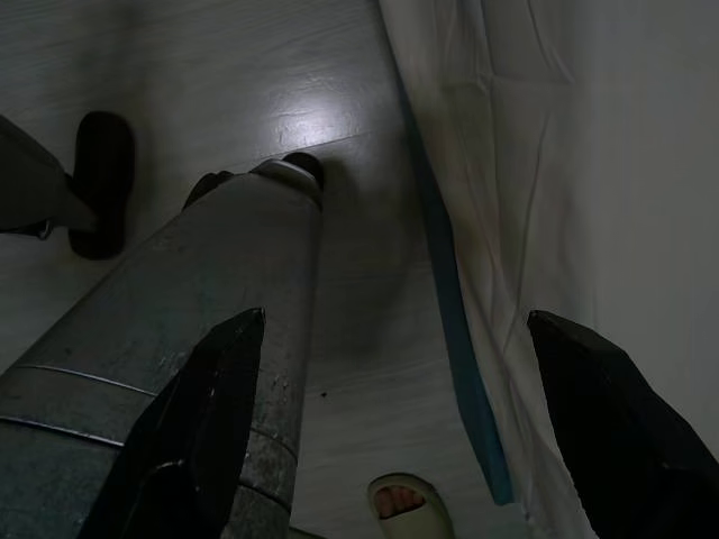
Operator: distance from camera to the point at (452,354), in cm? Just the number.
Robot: 62.2
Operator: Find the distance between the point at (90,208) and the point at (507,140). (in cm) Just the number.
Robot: 52.3
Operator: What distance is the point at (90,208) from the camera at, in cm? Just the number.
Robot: 55.4
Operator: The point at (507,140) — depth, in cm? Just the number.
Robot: 21.6
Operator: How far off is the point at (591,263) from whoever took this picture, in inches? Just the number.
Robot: 7.2
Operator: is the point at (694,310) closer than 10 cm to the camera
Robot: No
